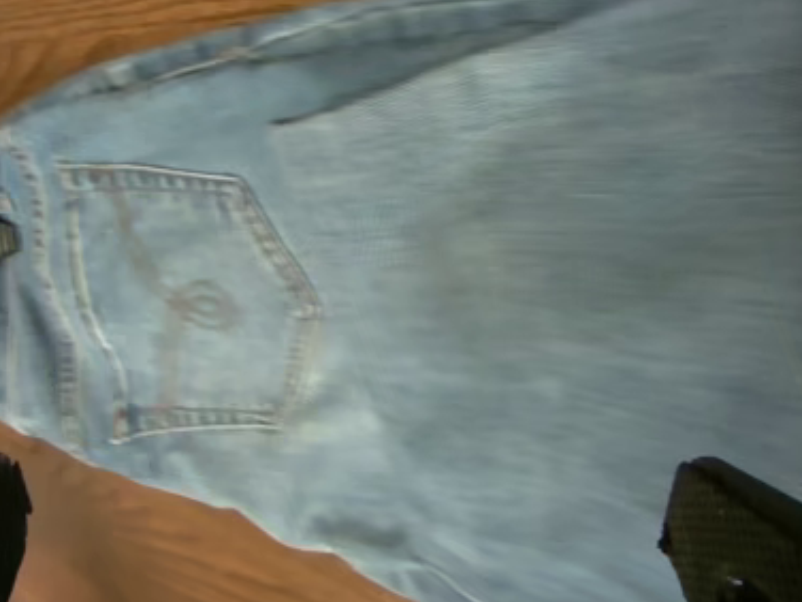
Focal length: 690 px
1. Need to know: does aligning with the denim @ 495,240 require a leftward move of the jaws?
no
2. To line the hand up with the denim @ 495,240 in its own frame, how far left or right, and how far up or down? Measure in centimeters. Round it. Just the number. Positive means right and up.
5, -2
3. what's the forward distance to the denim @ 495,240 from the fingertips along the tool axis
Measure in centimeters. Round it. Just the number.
13
